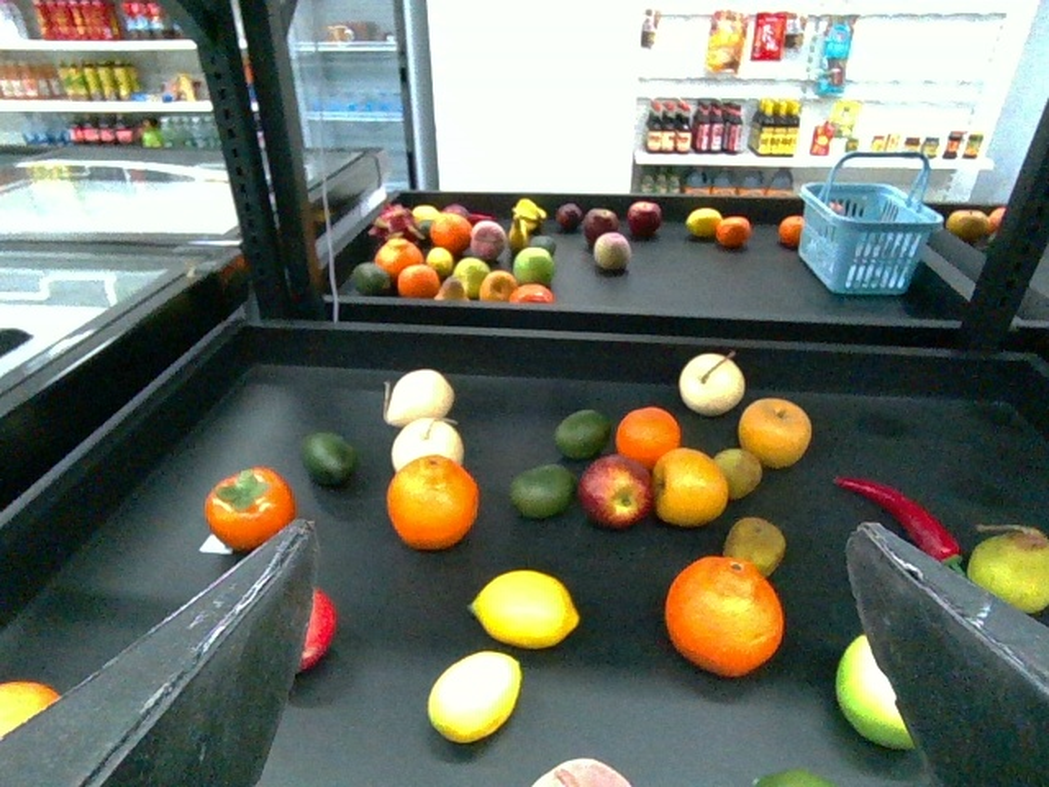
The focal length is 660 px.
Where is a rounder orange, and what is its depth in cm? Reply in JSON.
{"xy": [722, 615], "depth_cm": 53.3}
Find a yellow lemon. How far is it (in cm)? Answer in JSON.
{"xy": [525, 609], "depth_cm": 57.4}
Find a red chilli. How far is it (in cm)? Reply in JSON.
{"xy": [900, 517], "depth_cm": 71.0}
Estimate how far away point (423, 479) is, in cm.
66.2
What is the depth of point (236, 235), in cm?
112.0
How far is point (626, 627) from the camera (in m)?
0.607
